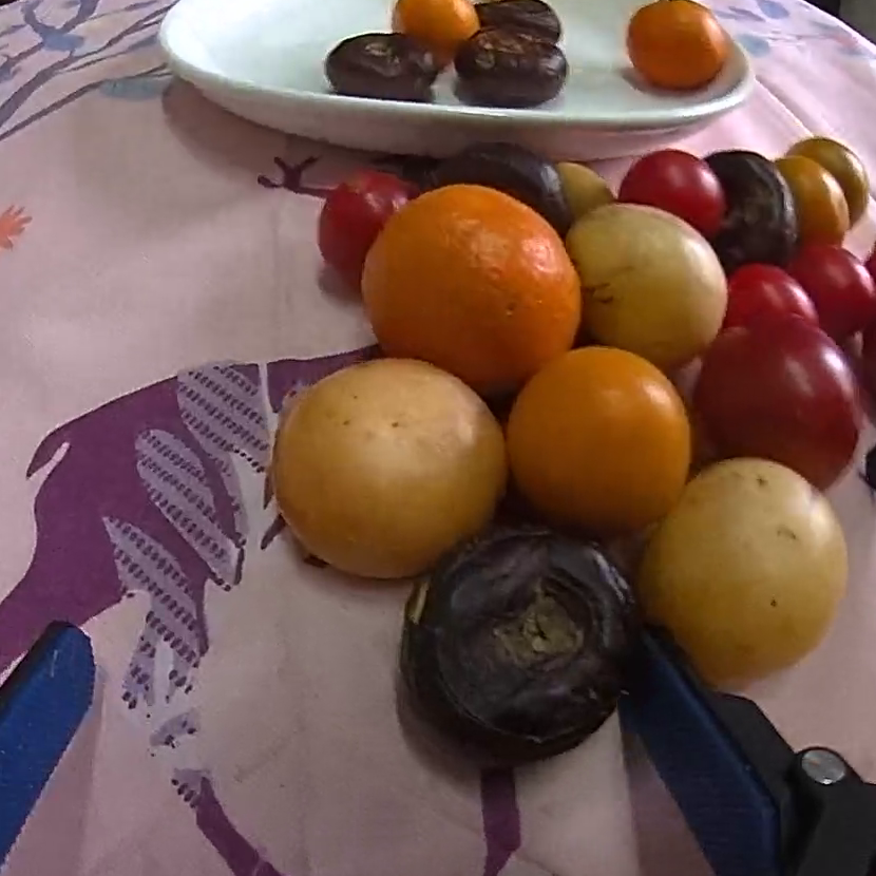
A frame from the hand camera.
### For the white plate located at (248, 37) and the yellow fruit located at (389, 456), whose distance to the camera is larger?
The white plate

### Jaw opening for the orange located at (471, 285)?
0.044 m

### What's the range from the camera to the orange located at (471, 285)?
0.117 m

